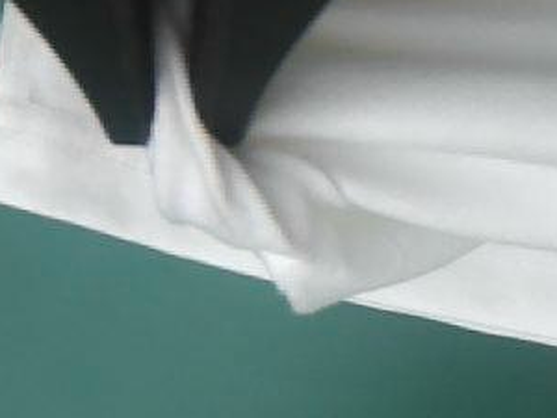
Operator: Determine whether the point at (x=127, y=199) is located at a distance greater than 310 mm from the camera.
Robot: no
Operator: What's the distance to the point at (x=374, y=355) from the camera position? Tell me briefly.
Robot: Somewhere near 208 mm.
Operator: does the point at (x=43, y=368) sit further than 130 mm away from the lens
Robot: yes
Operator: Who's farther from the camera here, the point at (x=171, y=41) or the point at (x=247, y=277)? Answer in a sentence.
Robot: It would be the point at (x=247, y=277).
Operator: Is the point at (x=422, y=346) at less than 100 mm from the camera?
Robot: no
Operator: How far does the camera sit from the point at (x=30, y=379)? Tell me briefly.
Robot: Maybe 213 mm.
